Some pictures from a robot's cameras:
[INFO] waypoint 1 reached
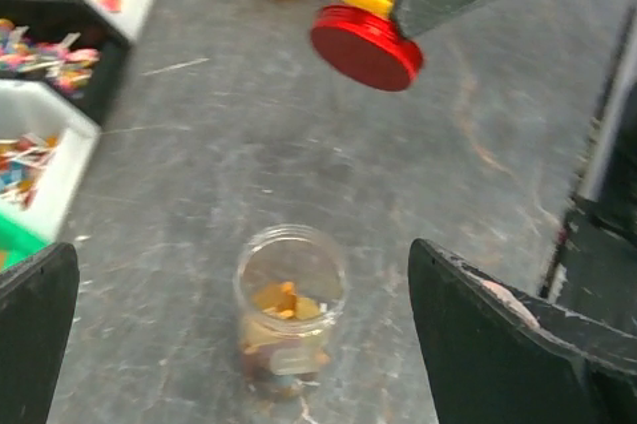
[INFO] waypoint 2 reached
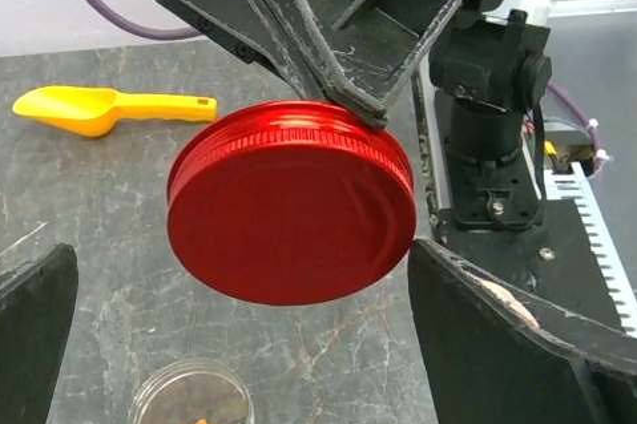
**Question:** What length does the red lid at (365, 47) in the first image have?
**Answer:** Approx. 5.9 cm.

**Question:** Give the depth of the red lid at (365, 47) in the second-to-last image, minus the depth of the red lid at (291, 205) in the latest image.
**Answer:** 15.4 cm.

